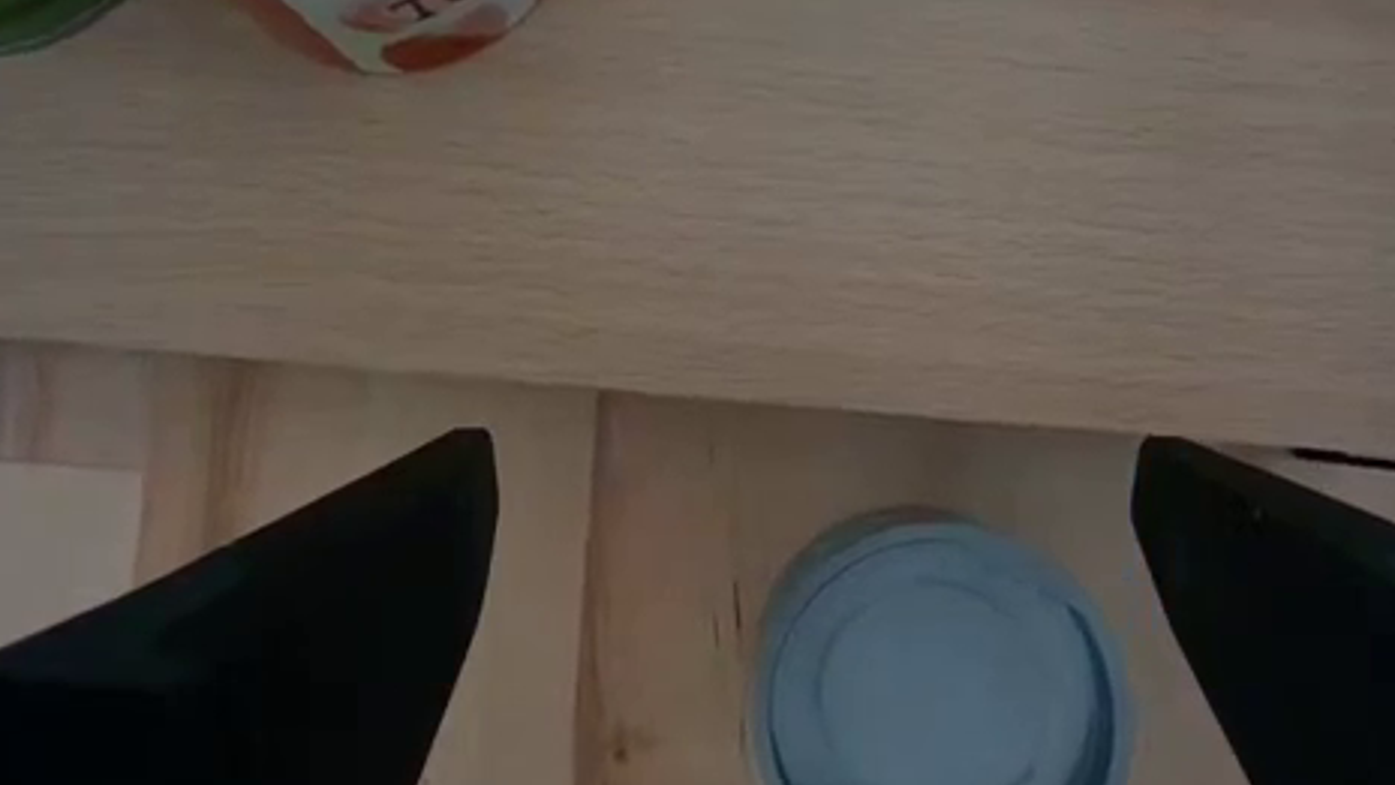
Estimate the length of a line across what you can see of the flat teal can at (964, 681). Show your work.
True size ≈ 6.4 cm
Endpoints: (759, 681), (1122, 681)
Size in pixels = 1122 - 759 = 363 px
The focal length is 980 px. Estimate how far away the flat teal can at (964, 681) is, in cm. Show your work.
Distance from the camera = focal length × true size / size in pixels = 980 × 6.4 / 363 = 17.3 cm
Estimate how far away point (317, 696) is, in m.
0.069
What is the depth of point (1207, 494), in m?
0.094
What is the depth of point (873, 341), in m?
0.167
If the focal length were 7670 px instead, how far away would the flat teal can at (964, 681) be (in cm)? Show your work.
Distance from the camera = focal length × true size / size in pixels = 7670 × 6.4 / 363 = 135.2 cm
